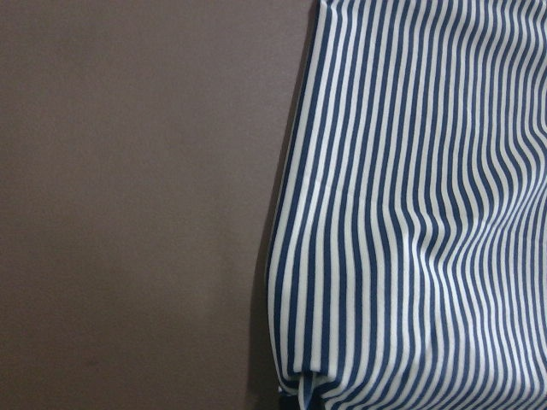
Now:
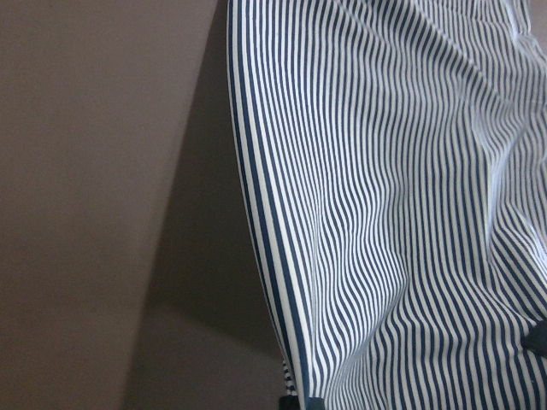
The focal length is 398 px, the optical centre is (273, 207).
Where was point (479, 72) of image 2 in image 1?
out of view
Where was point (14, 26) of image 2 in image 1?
out of view
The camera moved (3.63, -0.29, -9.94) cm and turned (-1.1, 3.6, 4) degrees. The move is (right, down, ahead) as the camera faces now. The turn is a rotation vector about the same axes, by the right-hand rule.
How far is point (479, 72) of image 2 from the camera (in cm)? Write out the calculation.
Same point in image 1: out of view, so can't triangulate
Estimated depth ≈ 38.6 cm
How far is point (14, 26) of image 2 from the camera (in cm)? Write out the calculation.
Same point in image 1: out of view, so can't triangulate
Estimated depth ≈ 24.6 cm
